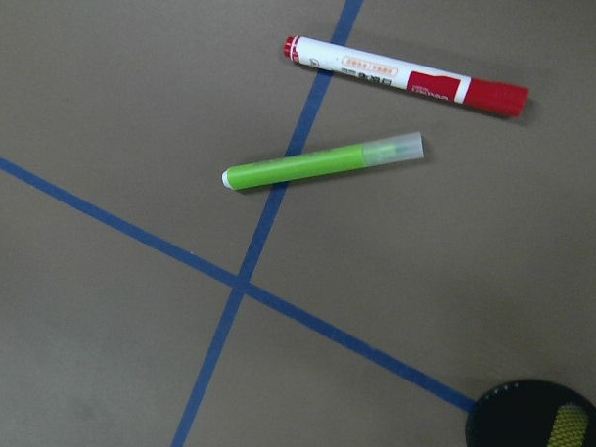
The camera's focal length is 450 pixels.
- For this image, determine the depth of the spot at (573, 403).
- around 0.270 m
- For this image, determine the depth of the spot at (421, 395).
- around 0.303 m
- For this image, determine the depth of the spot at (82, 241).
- around 0.366 m
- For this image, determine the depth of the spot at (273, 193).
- around 0.313 m
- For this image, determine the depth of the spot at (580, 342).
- around 0.270 m
